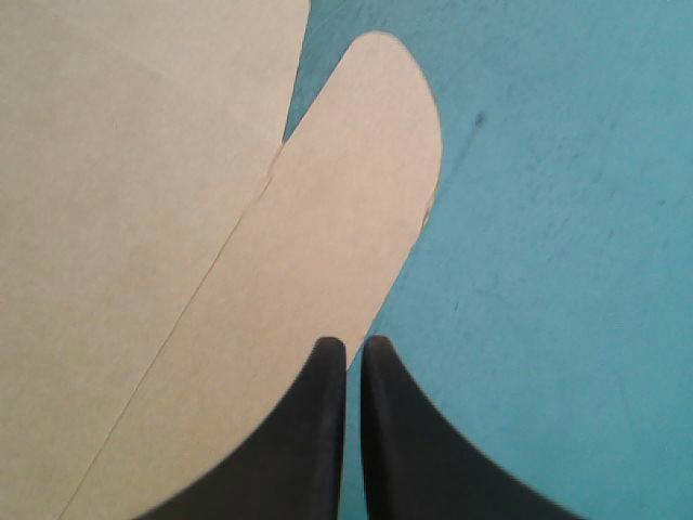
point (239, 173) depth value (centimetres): 31.1
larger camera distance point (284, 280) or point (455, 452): point (284, 280)
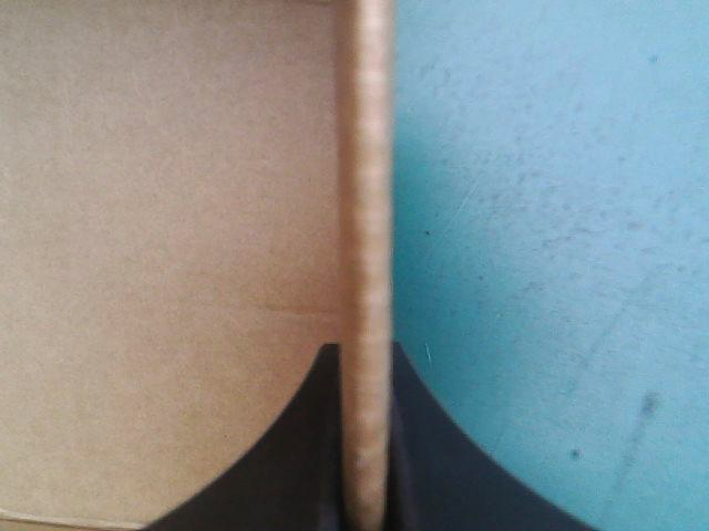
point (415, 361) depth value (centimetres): 25.3
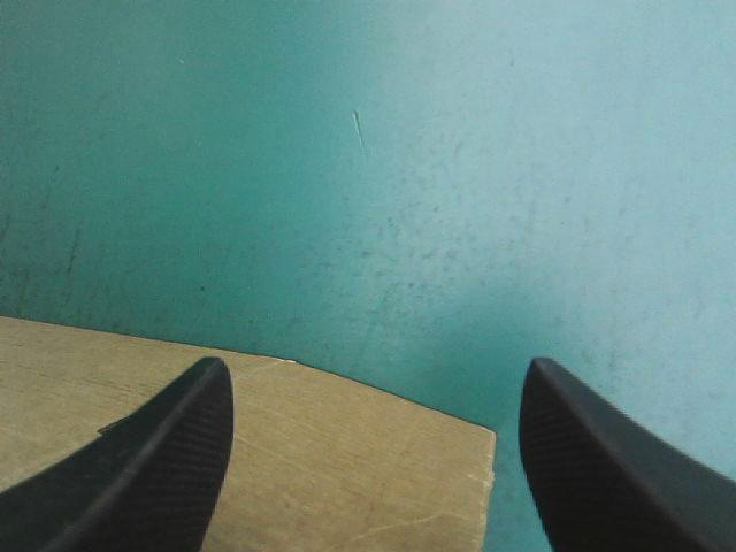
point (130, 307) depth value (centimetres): 29.4
